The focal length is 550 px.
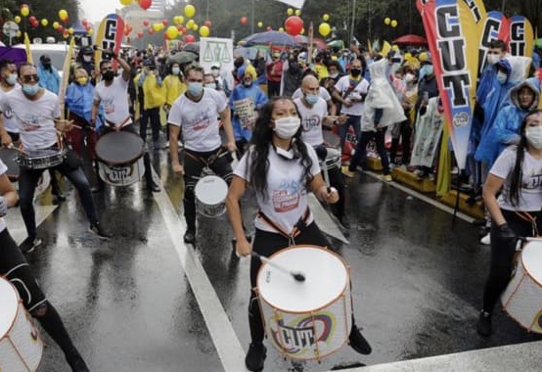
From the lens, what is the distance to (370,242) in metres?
6.40

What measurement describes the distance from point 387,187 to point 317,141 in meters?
2.51

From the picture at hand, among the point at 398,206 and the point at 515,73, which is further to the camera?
the point at 398,206

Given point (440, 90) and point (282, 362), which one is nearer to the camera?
point (282, 362)

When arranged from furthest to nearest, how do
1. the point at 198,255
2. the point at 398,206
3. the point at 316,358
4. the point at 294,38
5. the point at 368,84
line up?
the point at 294,38, the point at 368,84, the point at 398,206, the point at 198,255, the point at 316,358

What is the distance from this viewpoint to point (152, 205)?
773cm

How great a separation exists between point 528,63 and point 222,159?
3.82m

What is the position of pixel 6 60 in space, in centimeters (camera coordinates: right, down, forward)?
(-364, -173, 735)

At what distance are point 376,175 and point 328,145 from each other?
2.12 m

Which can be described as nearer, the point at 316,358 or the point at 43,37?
the point at 316,358

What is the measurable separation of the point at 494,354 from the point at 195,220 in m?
3.51

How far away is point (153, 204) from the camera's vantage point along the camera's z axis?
7.78 m

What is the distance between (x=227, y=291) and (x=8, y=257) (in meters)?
2.12

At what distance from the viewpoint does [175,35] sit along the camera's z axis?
26.1m

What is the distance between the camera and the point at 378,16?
38301 millimetres

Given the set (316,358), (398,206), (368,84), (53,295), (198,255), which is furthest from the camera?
(368,84)

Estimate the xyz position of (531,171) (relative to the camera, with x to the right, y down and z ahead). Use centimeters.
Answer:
(195, -11, 418)

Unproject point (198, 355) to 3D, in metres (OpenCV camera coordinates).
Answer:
(-0.53, 1.24, 3.94)

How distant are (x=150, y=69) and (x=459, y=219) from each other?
8.02 meters

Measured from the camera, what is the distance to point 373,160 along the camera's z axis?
33.0 feet

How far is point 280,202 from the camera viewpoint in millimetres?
3584

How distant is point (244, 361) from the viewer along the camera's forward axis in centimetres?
386

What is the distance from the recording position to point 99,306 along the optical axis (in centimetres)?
466
